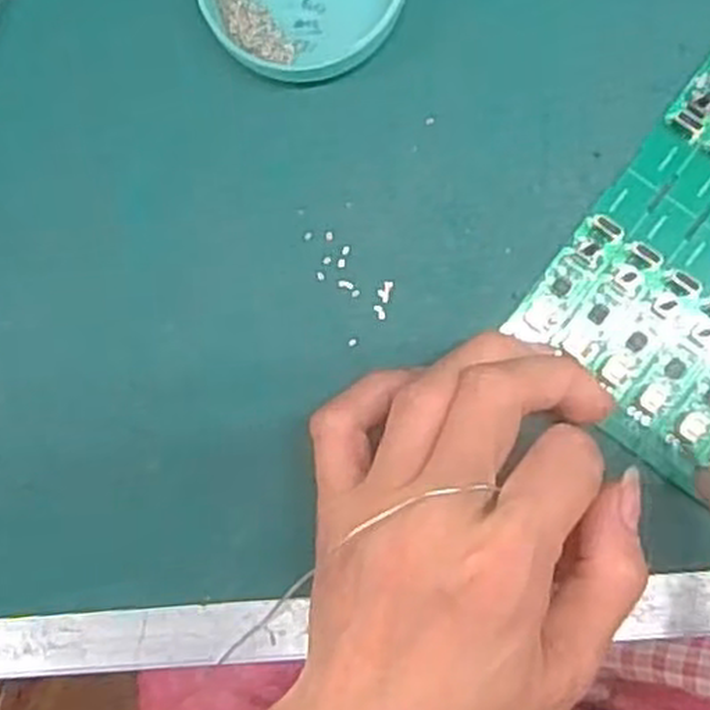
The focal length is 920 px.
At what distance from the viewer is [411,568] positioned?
0.238 metres

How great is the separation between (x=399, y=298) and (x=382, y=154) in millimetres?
45

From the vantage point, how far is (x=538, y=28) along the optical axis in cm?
29.4

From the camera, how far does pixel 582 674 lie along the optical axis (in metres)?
0.243

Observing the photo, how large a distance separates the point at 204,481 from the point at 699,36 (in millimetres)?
205

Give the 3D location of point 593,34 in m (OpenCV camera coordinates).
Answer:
(0.073, -0.098, 0.292)

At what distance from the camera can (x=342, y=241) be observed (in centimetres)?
29.4

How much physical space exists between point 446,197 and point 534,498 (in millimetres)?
104

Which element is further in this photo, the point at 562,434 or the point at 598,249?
the point at 598,249

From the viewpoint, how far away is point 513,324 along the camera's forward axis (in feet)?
0.952

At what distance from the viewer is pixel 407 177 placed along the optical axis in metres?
0.295

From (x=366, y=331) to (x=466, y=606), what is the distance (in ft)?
0.320

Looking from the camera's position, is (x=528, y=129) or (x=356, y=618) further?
(x=528, y=129)

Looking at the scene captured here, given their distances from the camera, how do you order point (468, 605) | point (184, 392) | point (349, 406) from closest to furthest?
point (468, 605) < point (349, 406) < point (184, 392)

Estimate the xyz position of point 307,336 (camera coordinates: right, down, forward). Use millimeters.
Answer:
(-15, -6, 293)

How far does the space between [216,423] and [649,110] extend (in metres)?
0.165

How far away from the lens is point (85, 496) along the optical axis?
0.976 ft

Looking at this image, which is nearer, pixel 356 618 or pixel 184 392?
pixel 356 618

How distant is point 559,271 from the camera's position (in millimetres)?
291

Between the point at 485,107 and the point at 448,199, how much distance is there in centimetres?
3.0

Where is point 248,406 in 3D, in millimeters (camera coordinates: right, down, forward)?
(-34, 17, 293)

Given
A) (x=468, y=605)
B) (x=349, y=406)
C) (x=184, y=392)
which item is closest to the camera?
(x=468, y=605)

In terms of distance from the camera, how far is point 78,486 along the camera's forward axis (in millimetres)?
298
